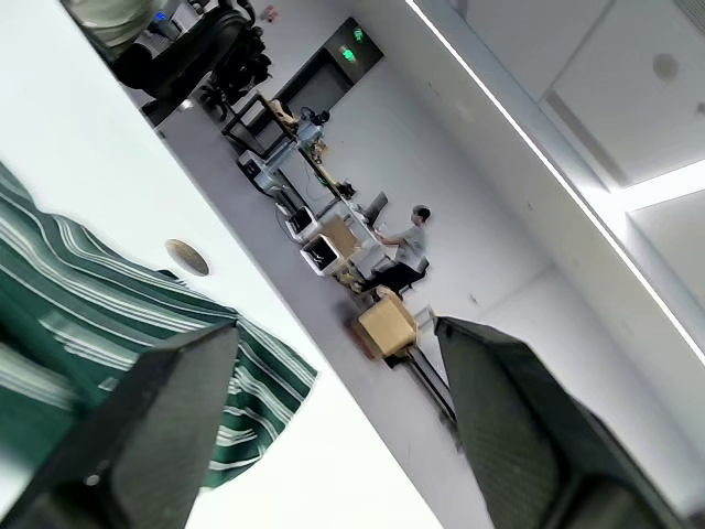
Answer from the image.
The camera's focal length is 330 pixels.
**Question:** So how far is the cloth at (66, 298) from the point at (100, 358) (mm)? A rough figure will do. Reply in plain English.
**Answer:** The distance of the cloth at (66, 298) from the point at (100, 358) is about 47 millimeters.

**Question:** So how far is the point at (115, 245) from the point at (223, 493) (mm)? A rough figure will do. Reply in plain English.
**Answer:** The distance of the point at (115, 245) from the point at (223, 493) is about 217 millimeters.

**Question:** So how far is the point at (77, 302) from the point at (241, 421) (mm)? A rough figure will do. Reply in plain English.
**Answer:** The distance of the point at (77, 302) from the point at (241, 421) is about 138 millimeters.

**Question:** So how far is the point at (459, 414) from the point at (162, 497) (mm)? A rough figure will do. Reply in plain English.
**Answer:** The distance of the point at (459, 414) from the point at (162, 497) is about 73 millimeters.

